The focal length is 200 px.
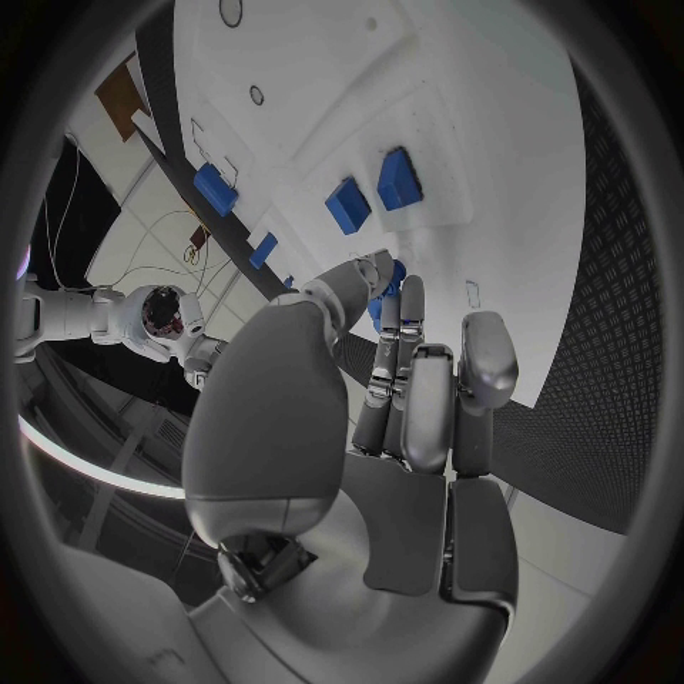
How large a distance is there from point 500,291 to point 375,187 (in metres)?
0.09

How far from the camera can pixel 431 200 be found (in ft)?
0.25

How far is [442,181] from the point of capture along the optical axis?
0.215 feet

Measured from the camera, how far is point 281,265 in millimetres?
268

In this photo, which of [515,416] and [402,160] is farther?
[515,416]

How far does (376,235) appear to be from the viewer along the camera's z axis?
4.96 inches

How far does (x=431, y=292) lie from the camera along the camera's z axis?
0.14 meters

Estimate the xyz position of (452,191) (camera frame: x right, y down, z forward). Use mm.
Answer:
(45, -52, 66)

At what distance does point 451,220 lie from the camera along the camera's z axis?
76 millimetres

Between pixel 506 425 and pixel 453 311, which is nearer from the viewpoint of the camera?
pixel 453 311

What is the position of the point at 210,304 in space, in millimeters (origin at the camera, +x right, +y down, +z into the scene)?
(-1204, -278, 1457)

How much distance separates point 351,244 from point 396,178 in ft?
0.29

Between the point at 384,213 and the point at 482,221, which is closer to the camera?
the point at 482,221

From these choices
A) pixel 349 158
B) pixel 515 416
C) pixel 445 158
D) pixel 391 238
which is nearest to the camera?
pixel 445 158

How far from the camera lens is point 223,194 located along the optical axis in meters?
0.18

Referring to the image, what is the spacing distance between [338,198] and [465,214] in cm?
6.2

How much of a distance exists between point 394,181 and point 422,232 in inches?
1.73

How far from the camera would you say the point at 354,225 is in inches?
3.88

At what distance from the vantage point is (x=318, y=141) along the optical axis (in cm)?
9.0

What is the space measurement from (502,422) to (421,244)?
0.25 metres

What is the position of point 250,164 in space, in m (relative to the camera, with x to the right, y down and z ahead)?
(-0.086, -0.128, 0.133)

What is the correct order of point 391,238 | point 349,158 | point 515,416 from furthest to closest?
1. point 515,416
2. point 391,238
3. point 349,158

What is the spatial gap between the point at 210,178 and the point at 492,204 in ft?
0.89
